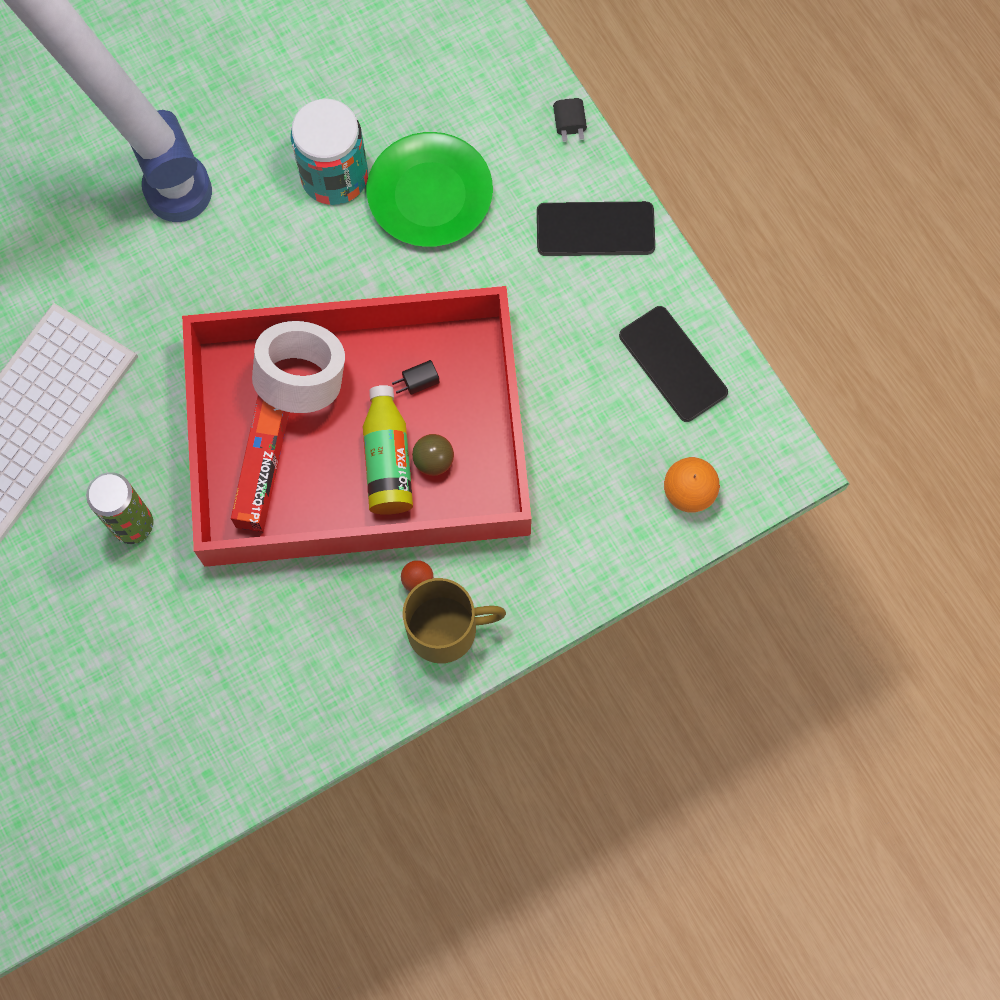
Tell me the distance from the viewpoint to the point at column 667, row 142. Use feet. Roughly is fine.
=> 10
Tell me the distance from the viewpoint to the ball seen at column 433, row 454. Use feet. Roughly is fine.
=> 7
Tell me the distance from the viewpoint to the mug seen at column 444, row 619. Use feet. Roughly is fine.
=> 7
Tell me the distance from the viewpoint to the point at column 193, row 741. Use feet. Roughly is fine.
=> 7
